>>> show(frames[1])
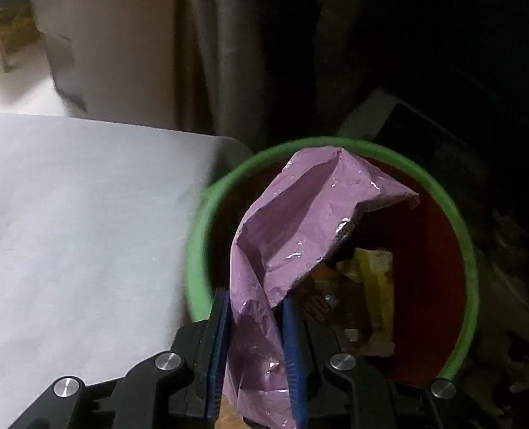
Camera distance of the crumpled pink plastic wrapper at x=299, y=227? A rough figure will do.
11 centimetres
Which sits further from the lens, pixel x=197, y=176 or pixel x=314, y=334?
pixel x=197, y=176
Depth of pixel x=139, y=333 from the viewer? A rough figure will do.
22 centimetres
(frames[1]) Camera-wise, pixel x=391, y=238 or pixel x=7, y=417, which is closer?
pixel x=7, y=417
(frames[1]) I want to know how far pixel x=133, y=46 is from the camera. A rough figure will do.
35 centimetres
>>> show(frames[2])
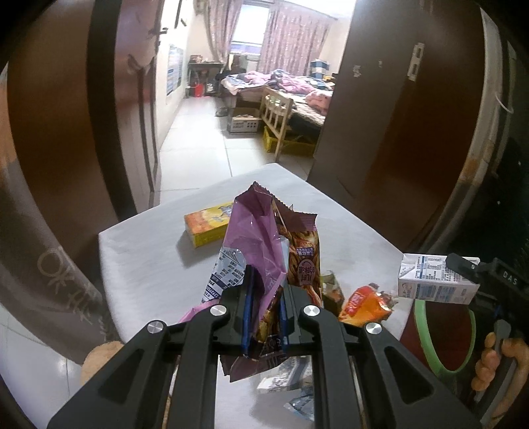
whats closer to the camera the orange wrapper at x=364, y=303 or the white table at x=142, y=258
the orange wrapper
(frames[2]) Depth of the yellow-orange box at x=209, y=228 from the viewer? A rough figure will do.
34 centimetres
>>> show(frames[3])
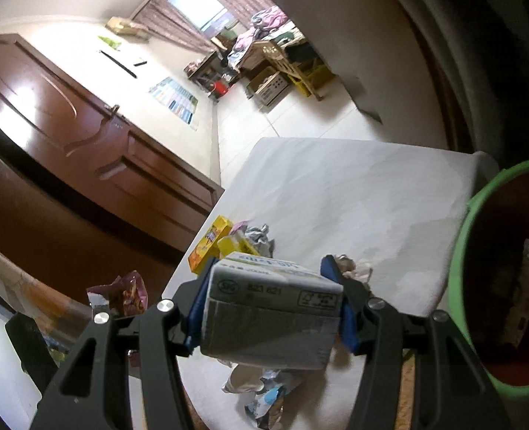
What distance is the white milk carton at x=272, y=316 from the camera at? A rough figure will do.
8 centimetres
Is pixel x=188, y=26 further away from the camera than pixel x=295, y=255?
yes
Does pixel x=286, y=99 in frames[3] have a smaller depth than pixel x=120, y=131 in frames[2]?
no
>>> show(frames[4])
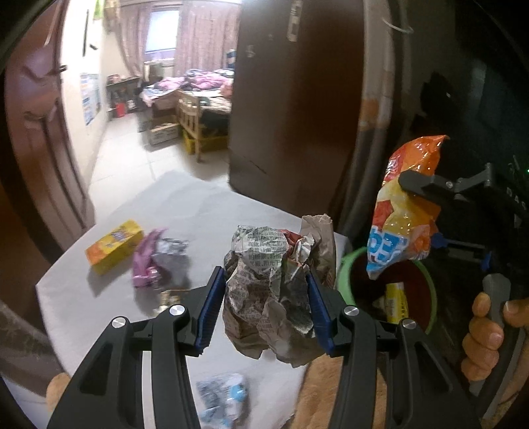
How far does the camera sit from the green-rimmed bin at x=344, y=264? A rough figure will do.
35 centimetres
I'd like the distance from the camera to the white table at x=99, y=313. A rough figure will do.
23 centimetres
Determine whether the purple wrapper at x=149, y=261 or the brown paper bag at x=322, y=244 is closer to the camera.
the brown paper bag
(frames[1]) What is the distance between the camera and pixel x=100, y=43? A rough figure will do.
39 centimetres
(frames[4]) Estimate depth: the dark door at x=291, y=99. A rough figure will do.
45 centimetres
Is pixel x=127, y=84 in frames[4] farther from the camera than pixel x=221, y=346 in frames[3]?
yes
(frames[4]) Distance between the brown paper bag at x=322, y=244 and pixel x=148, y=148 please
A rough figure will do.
205 centimetres
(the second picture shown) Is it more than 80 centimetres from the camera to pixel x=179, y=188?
yes
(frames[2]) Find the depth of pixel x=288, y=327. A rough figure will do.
7 centimetres
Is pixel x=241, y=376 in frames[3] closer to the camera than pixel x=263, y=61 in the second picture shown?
yes
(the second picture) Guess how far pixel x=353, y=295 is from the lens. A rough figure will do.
24 centimetres
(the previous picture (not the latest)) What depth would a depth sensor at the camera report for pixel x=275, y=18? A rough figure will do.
165 centimetres
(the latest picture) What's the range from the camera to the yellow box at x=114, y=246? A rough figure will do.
30 centimetres
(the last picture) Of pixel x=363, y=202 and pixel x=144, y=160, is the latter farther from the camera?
yes
